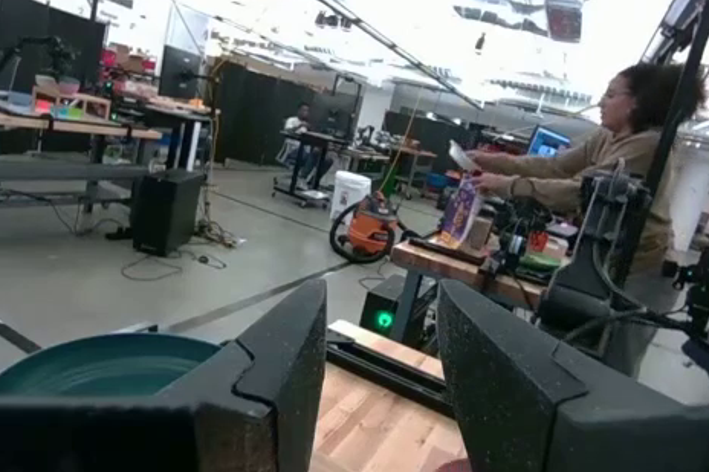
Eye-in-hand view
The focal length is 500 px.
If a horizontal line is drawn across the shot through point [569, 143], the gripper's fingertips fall below it.
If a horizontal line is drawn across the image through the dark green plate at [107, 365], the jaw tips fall above it.
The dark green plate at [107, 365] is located 313 millimetres from the end effector's fingertips.
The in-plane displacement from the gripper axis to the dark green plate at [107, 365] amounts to 180 millimetres to the left and 165 millimetres down.
